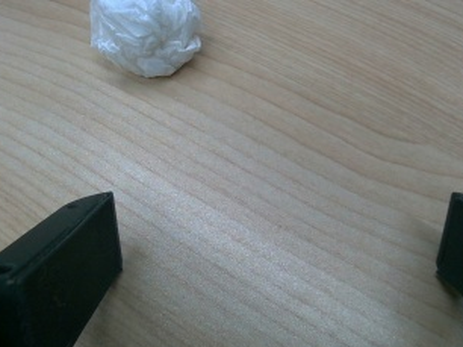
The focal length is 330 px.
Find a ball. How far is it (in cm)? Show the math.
Position in the image: (147, 35)
Edge pixels: (91, 38), (200, 38)
Size in pixels = 200 - 91 = 109 px
Actual size ~ 3.9 cm
Distance from the camera = focal length * actual size / size in pixels = 330 * 3.9 / 109 = 11.8 cm
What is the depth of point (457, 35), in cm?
13.8
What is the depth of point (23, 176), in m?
0.111
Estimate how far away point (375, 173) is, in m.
0.110
